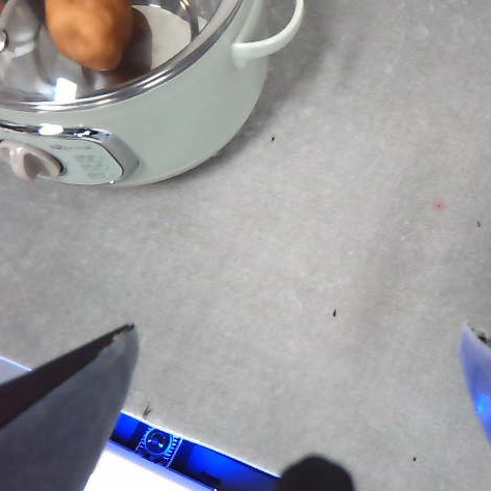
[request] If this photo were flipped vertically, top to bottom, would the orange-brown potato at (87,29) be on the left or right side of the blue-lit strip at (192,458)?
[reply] left
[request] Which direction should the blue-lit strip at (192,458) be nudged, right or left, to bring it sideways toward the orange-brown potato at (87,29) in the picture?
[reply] left
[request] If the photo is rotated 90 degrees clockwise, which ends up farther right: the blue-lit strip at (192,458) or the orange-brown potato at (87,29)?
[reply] the orange-brown potato
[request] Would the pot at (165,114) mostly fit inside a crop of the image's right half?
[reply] no
